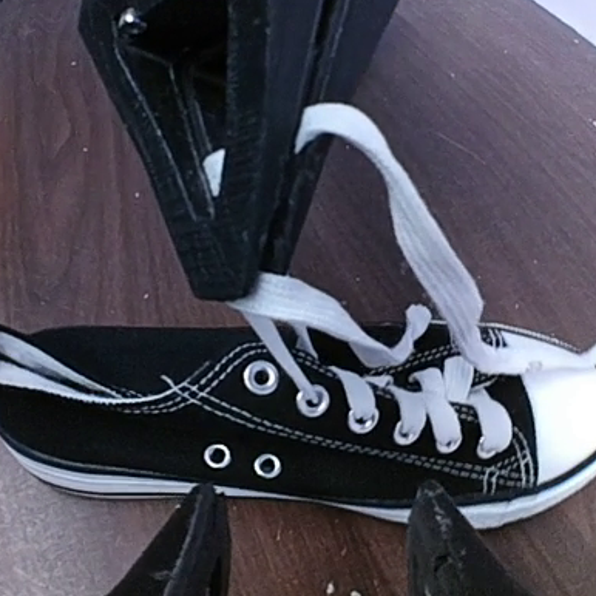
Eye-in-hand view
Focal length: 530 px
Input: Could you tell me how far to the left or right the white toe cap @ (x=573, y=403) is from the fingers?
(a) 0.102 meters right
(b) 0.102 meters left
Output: (a)
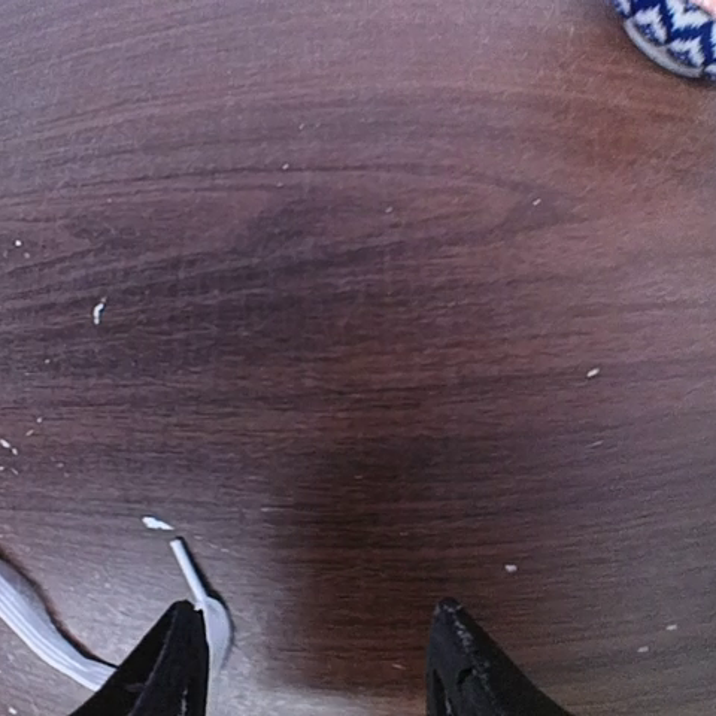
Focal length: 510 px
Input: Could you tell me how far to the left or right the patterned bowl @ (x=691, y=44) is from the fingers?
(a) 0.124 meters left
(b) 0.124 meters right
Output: (b)
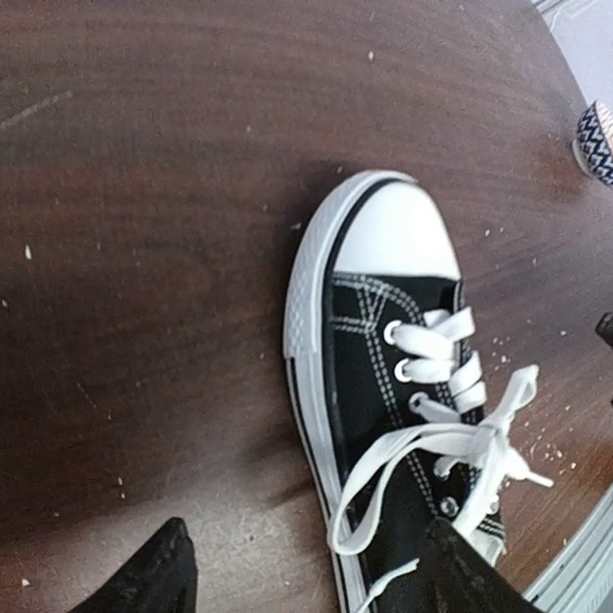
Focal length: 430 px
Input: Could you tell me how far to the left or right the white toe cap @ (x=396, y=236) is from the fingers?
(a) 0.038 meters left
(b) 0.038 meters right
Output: (b)
